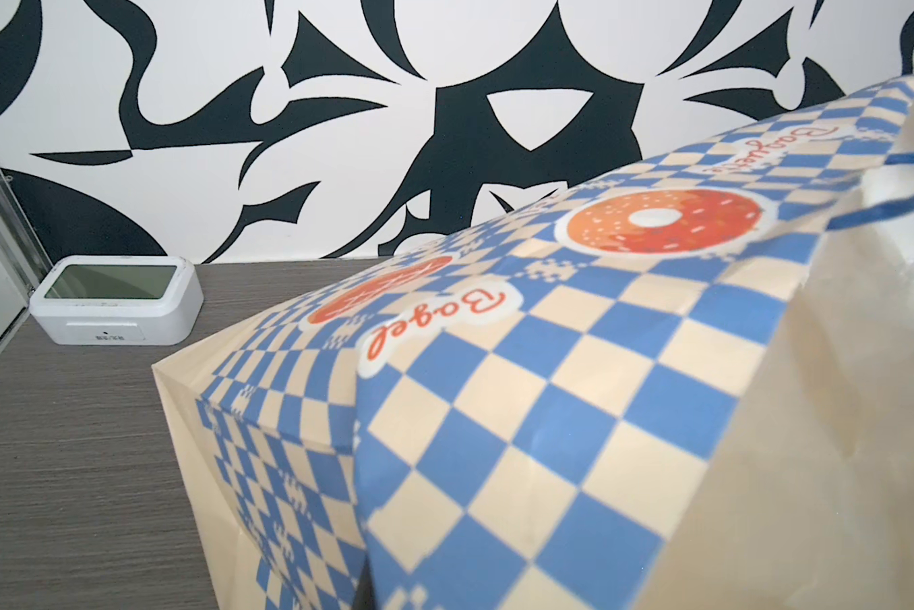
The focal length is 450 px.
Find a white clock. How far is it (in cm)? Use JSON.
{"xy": [104, 300], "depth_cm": 41.6}
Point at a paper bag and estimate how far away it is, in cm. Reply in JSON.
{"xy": [629, 421], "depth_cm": 6.0}
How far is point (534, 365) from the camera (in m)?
0.069
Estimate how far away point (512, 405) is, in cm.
6.6
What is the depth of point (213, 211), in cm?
53.6
